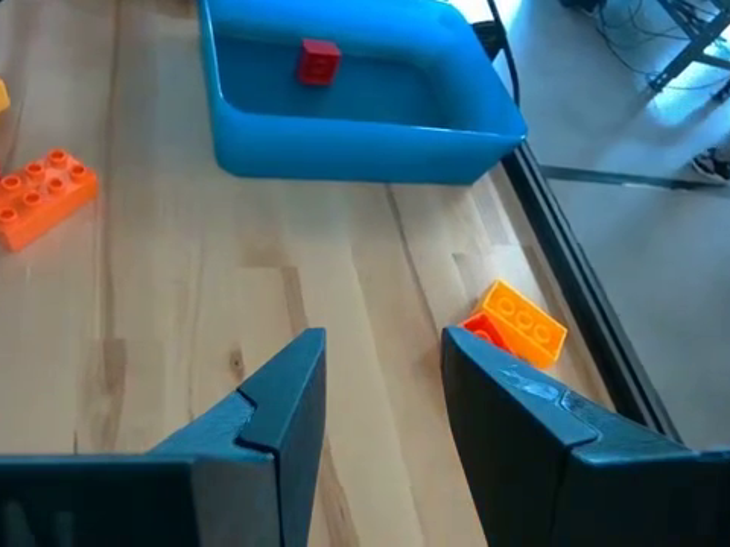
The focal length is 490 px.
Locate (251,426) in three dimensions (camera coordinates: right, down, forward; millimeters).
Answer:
(-15, 20, 64)

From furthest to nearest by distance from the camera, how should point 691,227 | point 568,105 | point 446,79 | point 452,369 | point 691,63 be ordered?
point 691,63 → point 568,105 → point 691,227 → point 446,79 → point 452,369

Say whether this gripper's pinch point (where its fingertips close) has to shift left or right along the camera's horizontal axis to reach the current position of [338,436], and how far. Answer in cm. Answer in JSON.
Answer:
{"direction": "left", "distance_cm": 2.3}

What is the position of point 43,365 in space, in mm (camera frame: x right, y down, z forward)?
(-169, 48, 253)

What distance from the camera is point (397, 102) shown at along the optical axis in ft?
1.580

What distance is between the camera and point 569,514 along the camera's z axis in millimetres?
63

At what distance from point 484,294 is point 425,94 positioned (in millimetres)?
239

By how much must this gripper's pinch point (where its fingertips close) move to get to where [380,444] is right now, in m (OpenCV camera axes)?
(0.003, 0.085, 0.188)

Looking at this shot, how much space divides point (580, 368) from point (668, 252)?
1975 millimetres

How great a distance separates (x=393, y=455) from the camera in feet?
0.975

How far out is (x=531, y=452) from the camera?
72mm

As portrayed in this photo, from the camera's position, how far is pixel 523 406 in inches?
2.87

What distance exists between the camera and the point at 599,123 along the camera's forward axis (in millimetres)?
2375

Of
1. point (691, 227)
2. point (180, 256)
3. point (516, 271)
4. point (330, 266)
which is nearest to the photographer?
point (180, 256)

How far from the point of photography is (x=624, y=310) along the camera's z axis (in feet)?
5.834

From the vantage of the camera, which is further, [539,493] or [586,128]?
[586,128]

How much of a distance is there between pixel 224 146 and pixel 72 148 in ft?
0.333

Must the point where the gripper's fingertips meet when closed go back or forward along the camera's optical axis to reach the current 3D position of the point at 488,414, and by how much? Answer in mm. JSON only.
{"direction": "back", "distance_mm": 24}

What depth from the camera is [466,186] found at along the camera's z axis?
453mm

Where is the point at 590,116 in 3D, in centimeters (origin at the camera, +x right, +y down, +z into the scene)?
(107.9, -75.4, 239.1)

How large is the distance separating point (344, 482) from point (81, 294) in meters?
0.185

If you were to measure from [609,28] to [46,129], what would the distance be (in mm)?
3442

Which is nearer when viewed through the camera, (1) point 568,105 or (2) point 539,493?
(2) point 539,493

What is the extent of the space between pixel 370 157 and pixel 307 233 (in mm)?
76

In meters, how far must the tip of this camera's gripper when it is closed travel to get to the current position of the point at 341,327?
0.222

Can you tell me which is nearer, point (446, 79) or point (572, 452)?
point (572, 452)

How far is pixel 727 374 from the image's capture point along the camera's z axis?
178.3cm
